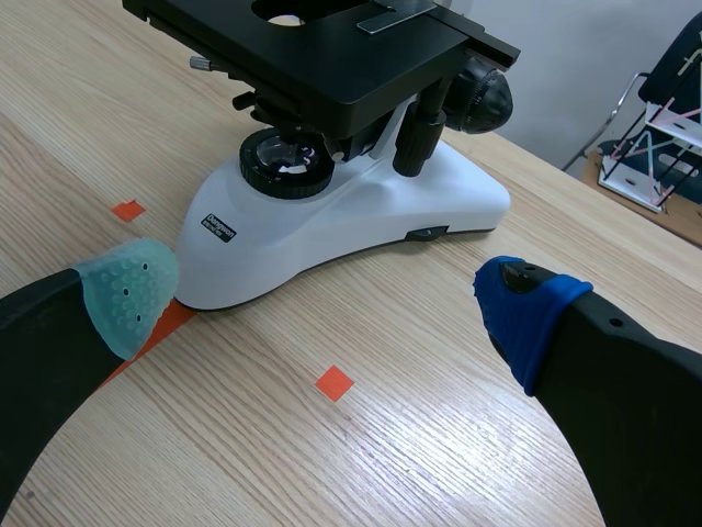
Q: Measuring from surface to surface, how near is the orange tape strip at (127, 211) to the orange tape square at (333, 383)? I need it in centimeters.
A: 19.3
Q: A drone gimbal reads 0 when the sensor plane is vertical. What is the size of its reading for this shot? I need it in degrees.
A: 49
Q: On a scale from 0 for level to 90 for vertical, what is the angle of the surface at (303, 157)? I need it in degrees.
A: 13
